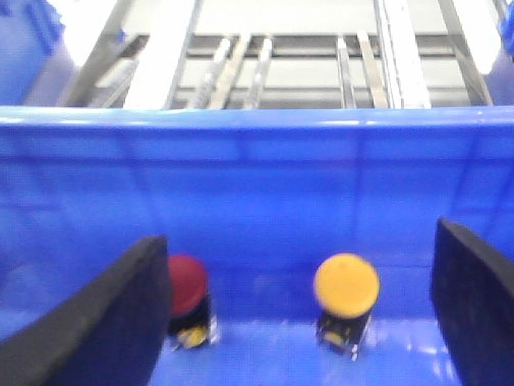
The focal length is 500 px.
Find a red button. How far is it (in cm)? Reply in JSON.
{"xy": [188, 278], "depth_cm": 30.3}
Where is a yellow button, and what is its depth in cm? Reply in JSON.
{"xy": [347, 284], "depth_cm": 29.5}
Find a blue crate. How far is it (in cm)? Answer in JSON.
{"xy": [14, 29], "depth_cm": 50.1}
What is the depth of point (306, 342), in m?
0.346
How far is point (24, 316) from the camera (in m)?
0.366
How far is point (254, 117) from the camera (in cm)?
27.8
